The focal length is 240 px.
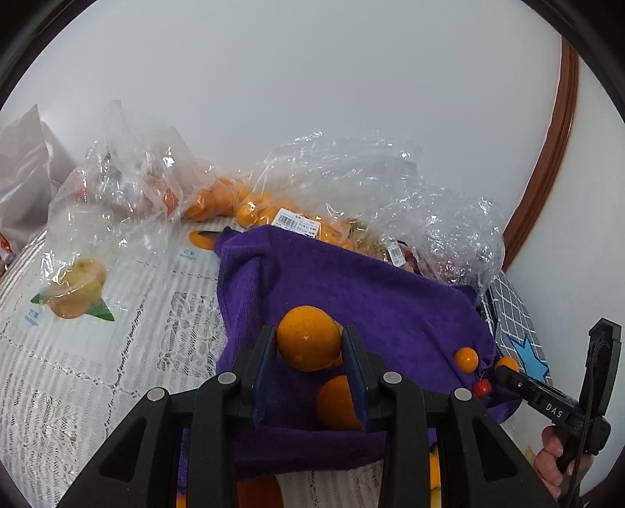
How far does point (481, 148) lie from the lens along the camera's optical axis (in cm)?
39.0

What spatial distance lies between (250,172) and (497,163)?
1.893 ft

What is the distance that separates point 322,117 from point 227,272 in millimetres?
299

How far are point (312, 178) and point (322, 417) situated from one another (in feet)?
0.999

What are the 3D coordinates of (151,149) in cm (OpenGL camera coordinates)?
(-16.7, 13.0, -19.1)

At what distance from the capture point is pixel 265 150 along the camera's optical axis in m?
0.325

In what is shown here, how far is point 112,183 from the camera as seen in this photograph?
168 millimetres

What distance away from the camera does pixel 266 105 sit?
0.986ft

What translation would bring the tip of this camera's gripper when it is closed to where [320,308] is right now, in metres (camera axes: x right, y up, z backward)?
(0.012, -0.002, -0.102)

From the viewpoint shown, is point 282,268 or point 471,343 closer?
point 282,268

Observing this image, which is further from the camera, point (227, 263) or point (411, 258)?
point (411, 258)

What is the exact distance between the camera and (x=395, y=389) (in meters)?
0.070

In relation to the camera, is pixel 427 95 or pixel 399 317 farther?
pixel 427 95

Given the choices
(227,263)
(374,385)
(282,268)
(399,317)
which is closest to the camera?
(374,385)

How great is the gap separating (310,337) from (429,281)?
271 mm

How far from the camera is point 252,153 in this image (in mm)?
325

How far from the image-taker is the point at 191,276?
0.202 meters

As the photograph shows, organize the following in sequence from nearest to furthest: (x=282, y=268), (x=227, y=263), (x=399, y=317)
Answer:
(x=227, y=263), (x=282, y=268), (x=399, y=317)

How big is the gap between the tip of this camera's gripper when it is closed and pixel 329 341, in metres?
0.023

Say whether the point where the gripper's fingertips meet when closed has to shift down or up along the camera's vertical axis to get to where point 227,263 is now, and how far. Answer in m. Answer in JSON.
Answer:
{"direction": "up", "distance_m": 0.041}

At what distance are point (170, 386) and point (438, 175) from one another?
543 millimetres

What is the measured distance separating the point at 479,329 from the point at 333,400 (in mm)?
288

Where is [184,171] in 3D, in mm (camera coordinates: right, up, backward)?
(-137, 110, -223)

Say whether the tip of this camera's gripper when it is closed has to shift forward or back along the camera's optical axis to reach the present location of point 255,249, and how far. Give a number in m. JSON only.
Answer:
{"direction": "forward", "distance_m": 0.069}

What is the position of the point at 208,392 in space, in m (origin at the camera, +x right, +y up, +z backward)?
(-0.033, -0.040, -0.067)

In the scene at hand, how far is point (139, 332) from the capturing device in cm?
13.7

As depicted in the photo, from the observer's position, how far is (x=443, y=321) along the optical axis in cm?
30.6
